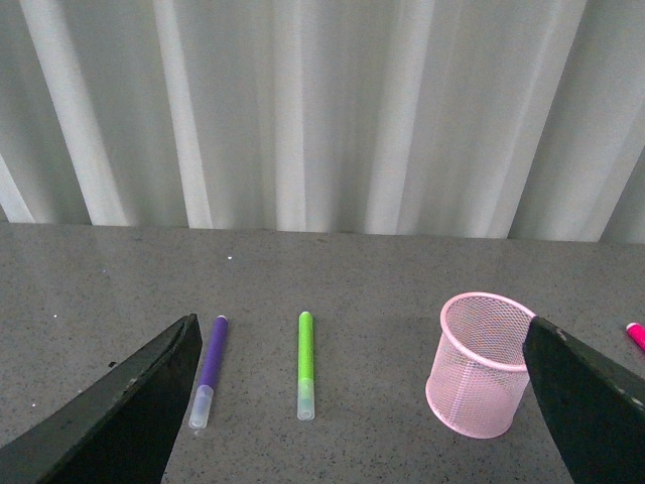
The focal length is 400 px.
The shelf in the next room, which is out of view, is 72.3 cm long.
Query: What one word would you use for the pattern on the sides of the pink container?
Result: Mesh
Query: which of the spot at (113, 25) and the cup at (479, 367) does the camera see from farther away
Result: The spot at (113, 25).
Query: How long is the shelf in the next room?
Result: 72.3 cm
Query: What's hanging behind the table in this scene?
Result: A pale grey curtain
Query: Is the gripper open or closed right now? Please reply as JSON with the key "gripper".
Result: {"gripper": "open"}
